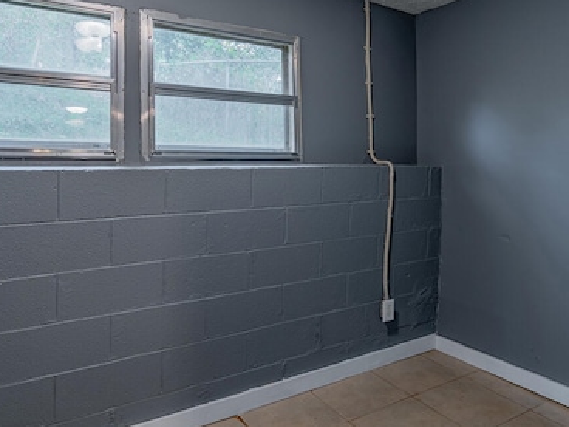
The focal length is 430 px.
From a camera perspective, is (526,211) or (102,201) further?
(526,211)

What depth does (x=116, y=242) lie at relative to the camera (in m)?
1.96

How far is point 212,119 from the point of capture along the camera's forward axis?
7.75 ft

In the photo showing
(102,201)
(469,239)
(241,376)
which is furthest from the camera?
(469,239)

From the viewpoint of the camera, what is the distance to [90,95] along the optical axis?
2.06m

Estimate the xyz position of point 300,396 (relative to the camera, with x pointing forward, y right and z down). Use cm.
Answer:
(244, 10, 99)

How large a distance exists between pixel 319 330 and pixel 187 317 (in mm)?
774

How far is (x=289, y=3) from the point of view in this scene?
96.4 inches

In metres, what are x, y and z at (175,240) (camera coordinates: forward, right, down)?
(2.08, -0.50, 0.12)

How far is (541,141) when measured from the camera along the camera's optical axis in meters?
2.25

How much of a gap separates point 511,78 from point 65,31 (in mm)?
2380

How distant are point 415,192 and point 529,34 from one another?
1.15m

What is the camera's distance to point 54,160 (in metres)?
2.00

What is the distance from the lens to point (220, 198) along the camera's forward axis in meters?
2.16

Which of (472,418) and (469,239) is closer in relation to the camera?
(472,418)

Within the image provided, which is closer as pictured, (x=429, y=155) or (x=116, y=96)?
(x=116, y=96)

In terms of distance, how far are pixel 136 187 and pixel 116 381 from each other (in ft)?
2.79

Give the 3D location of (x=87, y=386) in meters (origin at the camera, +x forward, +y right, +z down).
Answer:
(1.96, -0.82, 0.72)

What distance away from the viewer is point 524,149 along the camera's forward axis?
7.66ft

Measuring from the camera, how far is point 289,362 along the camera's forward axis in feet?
7.99

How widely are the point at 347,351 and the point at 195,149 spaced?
148cm

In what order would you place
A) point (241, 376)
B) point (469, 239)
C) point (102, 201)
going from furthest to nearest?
point (469, 239), point (241, 376), point (102, 201)

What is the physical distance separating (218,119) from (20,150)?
92cm
